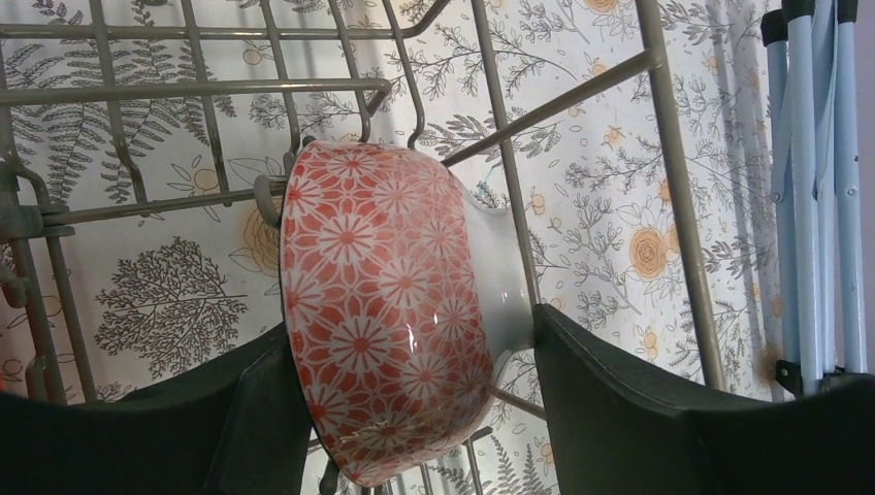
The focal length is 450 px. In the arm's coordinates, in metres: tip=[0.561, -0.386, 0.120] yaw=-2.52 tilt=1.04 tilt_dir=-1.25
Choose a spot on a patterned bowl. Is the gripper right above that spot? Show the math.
Patterned bowl: pixel (409, 309)
Going straight down, the gripper lands at: (433, 308)
Gap right in the picture ≈ -0.024 m
Gap up in the picture ≈ 0.001 m
Picture right, in the arm's axes = (cos(yaw), sin(yaw)) = (cos(-2.52), sin(-2.52)) = (-0.813, -0.582)
Picture up, in the arm's axes = (-sin(yaw), cos(yaw)) = (0.582, -0.813)
Move = gap right × picture right + gap up × picture up = -0.024 × (-0.813, -0.582) + 0.001 × (0.582, -0.813) = (0.020, 0.013) m
Target = tip + move = (0.561, -0.386) + (0.020, 0.013) = (0.581, -0.373) m
Length of the move = √(0.020² + 0.013²) = 0.024 m
Lined up (within 0.02 m)? 0.024 ≥ 0.02, so no
